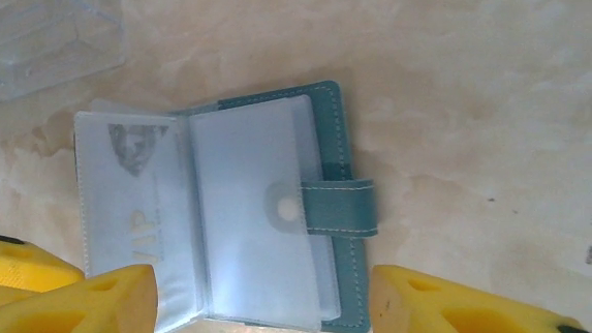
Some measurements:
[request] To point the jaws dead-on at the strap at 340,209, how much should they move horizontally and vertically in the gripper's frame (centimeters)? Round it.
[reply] Right: 3 centimeters and down: 2 centimeters.
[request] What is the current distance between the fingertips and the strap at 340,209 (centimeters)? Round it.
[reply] 7 centimeters.
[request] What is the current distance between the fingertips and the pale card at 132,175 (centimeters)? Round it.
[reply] 10 centimeters.
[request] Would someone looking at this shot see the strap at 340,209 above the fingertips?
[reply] Yes.
